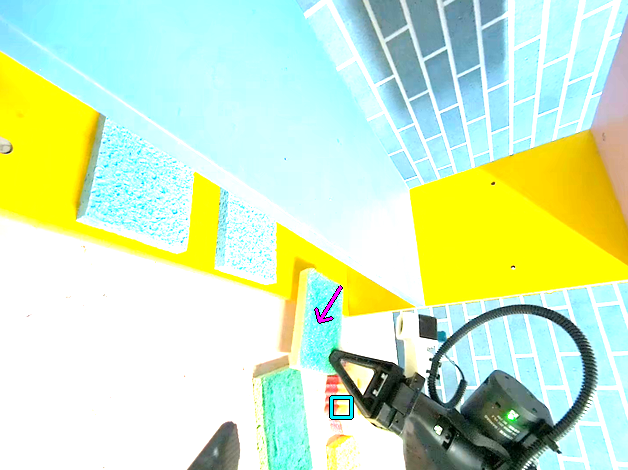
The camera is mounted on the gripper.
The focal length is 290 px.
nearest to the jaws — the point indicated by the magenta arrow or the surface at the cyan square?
the point indicated by the magenta arrow
